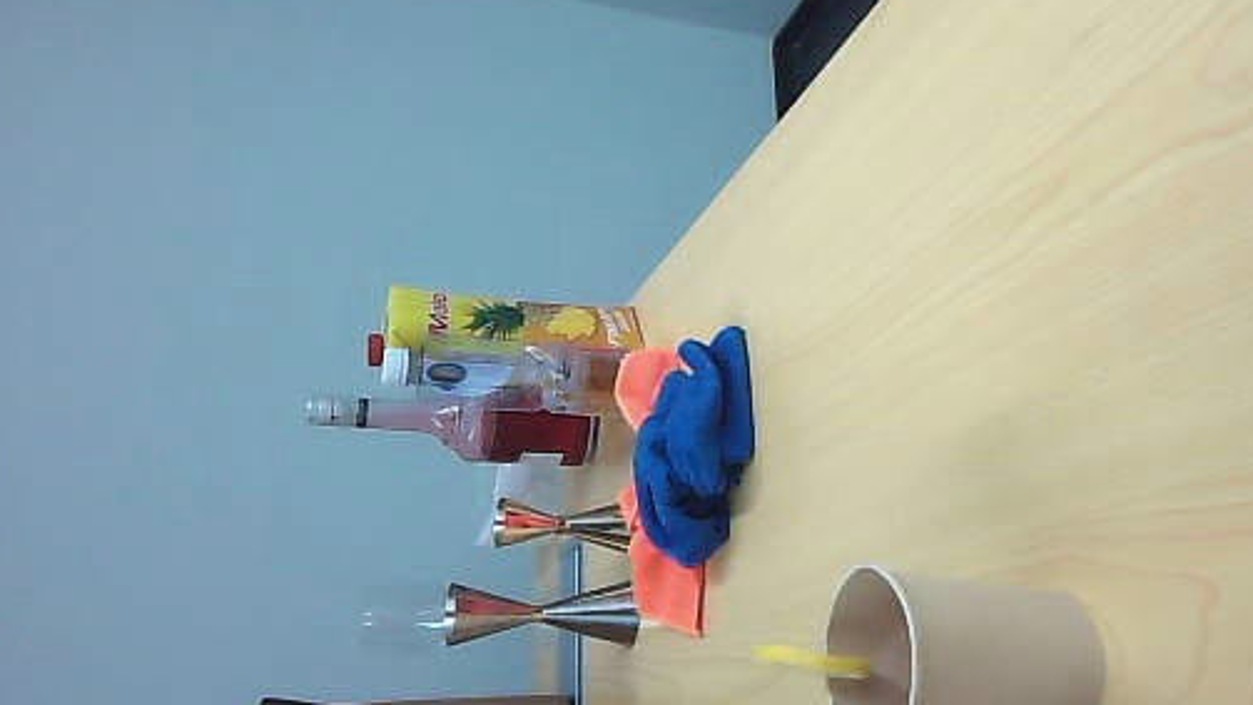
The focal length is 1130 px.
### How long is the blue cloth @ <696, 437>, measured along its longest visible side (meters)?
0.173m

### Give the depth of the blue cloth @ <696, 437> relative to the camera. Answer in meters.
0.792m

